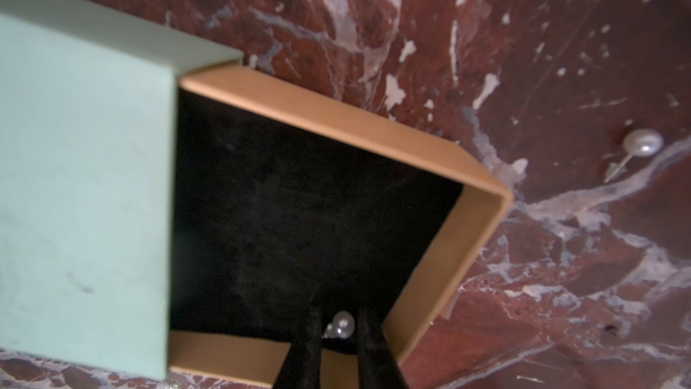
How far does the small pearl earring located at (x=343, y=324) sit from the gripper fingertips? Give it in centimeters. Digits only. 0.3
